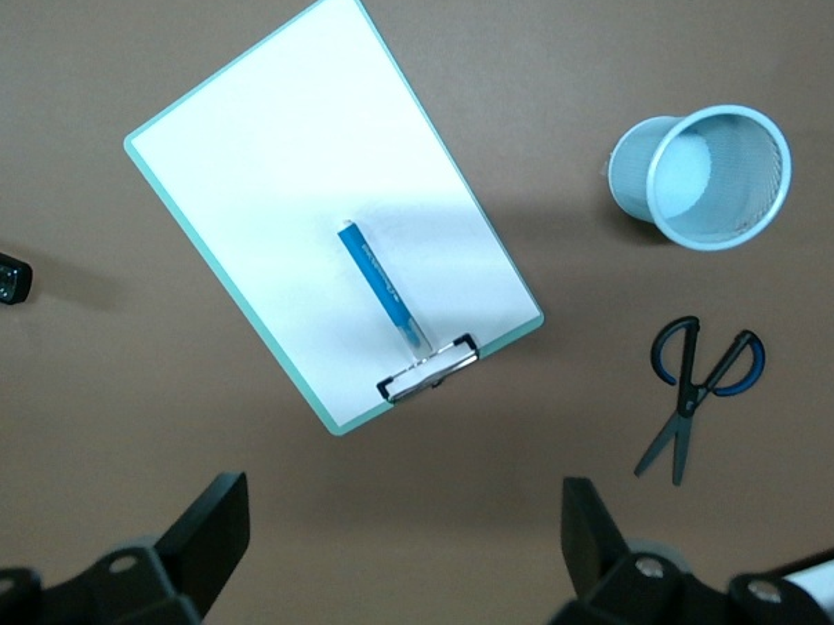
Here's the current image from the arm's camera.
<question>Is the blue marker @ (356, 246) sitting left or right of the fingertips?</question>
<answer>left</answer>
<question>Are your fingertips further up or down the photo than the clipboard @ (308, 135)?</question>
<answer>down</answer>
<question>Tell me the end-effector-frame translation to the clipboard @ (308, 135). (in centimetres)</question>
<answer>left by 9.5 cm / up by 15.6 cm / forward by 28.1 cm</answer>
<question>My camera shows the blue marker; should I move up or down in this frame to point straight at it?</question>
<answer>up</answer>
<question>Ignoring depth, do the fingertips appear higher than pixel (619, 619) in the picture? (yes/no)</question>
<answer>yes</answer>
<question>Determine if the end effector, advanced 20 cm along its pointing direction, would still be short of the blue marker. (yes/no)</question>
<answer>yes</answer>
